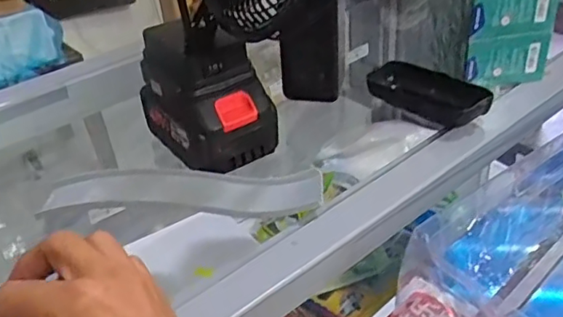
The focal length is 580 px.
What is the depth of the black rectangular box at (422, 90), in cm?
52.4
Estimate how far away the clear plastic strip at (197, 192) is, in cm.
43.8
